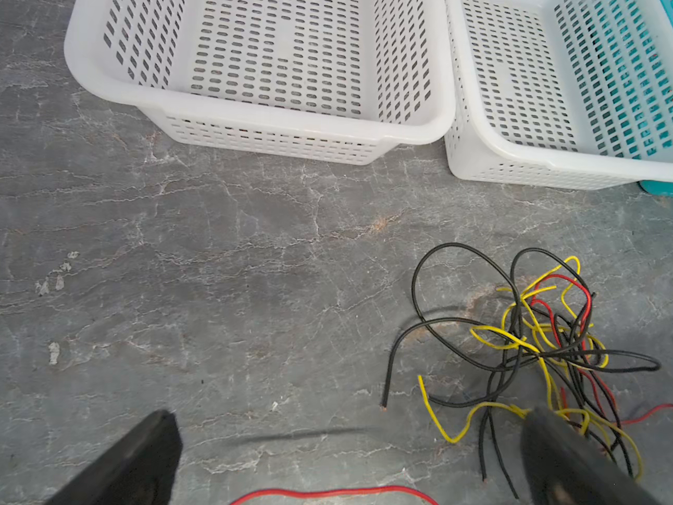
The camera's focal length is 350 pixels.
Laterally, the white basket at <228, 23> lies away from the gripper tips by 0.12 metres left.
